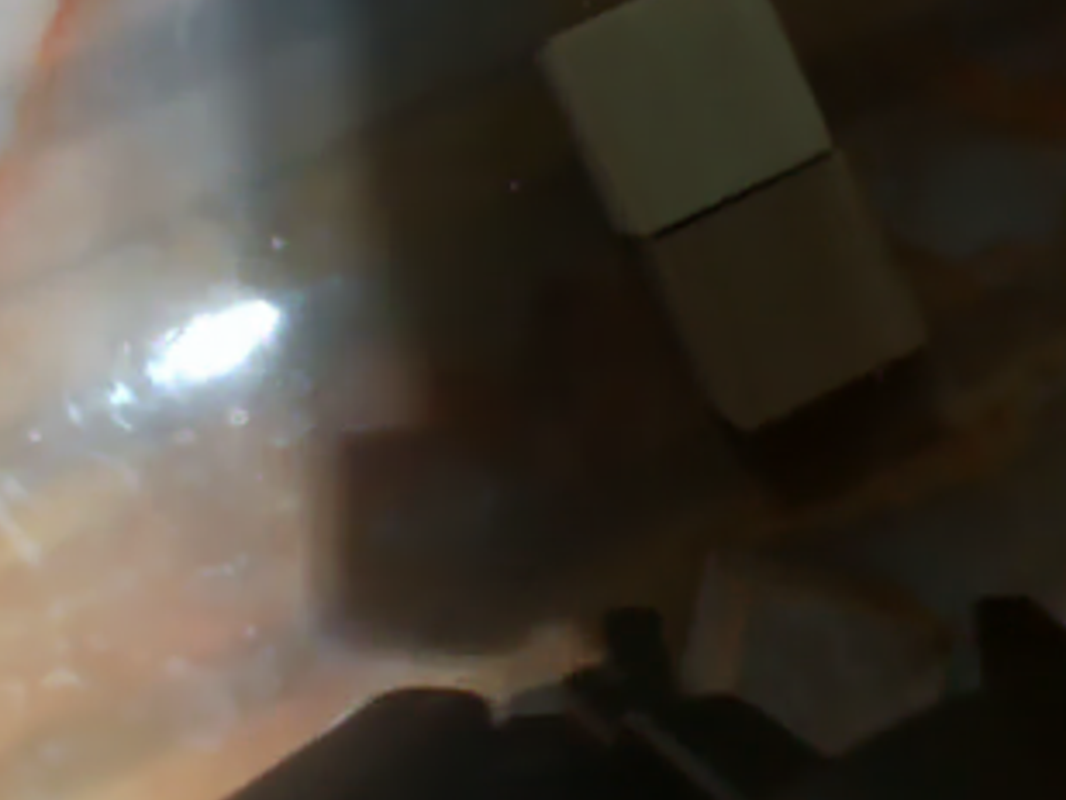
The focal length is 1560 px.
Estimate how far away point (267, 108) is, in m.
0.23
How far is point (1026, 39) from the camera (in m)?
0.25
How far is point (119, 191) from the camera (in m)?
0.23
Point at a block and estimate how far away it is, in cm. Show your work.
Pixel: (681, 87)
Opposite edges: (582, 146), (791, 48)
Size in the image = √((791 - 582)² + (146 - 48)²) = 231 px
True size ≈ 3.1 cm
Depth = focal length · true size / size in the image = 1560 · 3.1 / 231 = 20.9 cm
